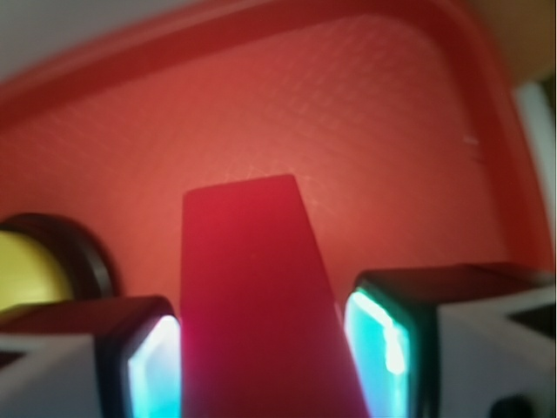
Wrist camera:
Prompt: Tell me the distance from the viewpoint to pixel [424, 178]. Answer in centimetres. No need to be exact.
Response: Estimated at 13 cm.

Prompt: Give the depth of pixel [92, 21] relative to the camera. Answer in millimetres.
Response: 131 mm or so.

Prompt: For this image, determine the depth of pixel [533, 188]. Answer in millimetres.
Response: It's about 111 mm away.

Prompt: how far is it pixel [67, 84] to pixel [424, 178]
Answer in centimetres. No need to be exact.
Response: Approximately 18 cm.

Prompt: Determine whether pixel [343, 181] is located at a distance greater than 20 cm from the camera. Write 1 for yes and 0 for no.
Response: 0

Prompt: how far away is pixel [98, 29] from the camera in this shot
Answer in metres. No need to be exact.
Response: That's 0.13 m.

